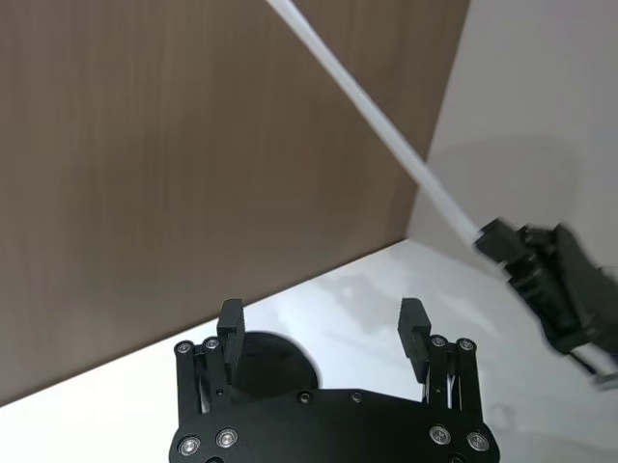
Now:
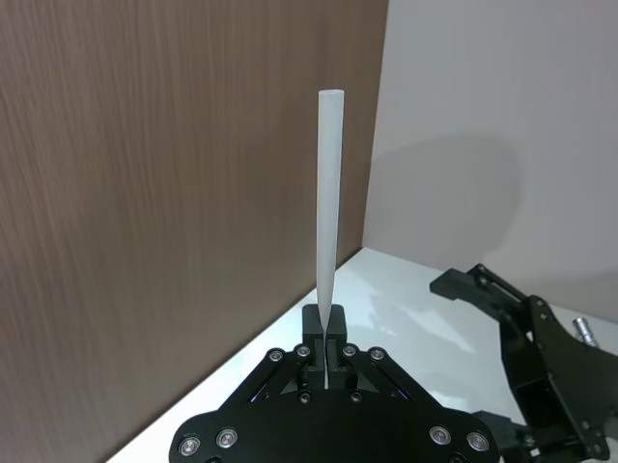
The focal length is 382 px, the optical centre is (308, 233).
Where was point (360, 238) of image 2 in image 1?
[405, 229]
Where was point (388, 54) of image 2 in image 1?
[463, 51]
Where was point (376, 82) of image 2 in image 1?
[446, 76]
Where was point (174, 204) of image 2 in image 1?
[252, 130]
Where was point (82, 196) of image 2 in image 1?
[187, 97]
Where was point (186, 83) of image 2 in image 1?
[283, 26]
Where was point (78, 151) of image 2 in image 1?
[192, 58]
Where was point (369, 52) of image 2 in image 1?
[444, 45]
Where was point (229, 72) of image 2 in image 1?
[319, 28]
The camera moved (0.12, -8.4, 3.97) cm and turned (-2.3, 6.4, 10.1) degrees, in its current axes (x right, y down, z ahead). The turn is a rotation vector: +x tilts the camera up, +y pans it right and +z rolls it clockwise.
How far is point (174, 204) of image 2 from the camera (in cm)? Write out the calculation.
In image 1: (252, 130)
Lens distortion: small
Without the rotation = (252, 130) rotated by (2.3, -6.4, -10.1) degrees = (187, 126)
Shift in y = 126 - 204 = -78 px
Pixels from centre = 126 - 233 = -107 px
Depth = (focal length · move down - pixels from centre · move ahead) / shift = (382 · (-8.4) - (-107) · 3.97) / (-78) = (-3208.8 - (-424.79)) / (-78) = -2784.01 / (-78) = 35.7 cm
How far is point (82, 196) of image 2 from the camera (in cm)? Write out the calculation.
In image 1: (187, 97)
Lens distortion: small
Without the rotation = (187, 97) rotated by (2.3, -6.4, -10.1) degrees = (111, 101)
Shift in y = 101 - 196 = -95 px
Pixels from centre = 101 - 233 = -132 px
Depth = (focal length · move down - pixels from centre · move ahead) / shift = (382 · (-8.4) - (-132) · 3.97) / (-95) = (-3208.8 - (-524.04)) / (-95) = -2684.76 / (-95) = 28.3 cm
